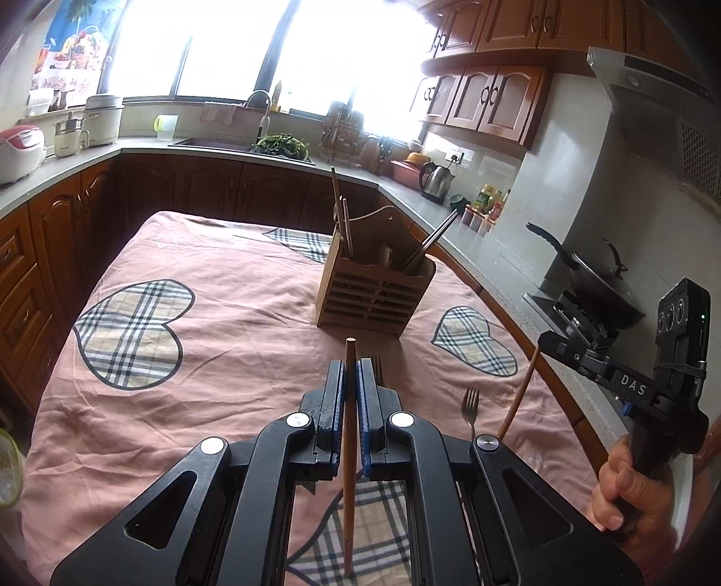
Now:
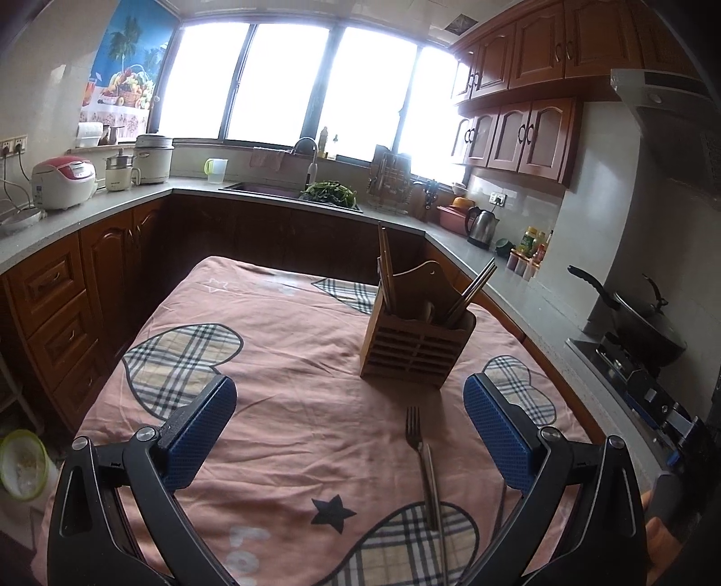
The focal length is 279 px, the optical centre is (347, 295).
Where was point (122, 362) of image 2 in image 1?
[73, 330]
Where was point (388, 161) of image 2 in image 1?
[343, 114]
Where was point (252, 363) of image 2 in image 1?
[205, 317]
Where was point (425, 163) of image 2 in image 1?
[381, 120]
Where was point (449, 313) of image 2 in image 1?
[408, 259]
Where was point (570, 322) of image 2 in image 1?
[526, 279]
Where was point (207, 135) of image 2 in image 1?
[159, 93]
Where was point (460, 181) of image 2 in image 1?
[416, 138]
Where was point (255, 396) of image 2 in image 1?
[210, 351]
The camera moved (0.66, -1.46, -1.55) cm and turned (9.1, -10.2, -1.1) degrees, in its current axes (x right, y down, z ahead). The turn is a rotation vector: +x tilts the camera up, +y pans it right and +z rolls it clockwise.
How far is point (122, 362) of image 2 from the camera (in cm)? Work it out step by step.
Same point in image 1: (73, 330)
Lens distortion: too large to triangulate
Depth by eye ~ 29.5 cm
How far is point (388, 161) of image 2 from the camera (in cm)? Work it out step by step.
Same point in image 1: (343, 114)
Lens distortion: too large to triangulate
Depth by eye ~ 160.3 cm
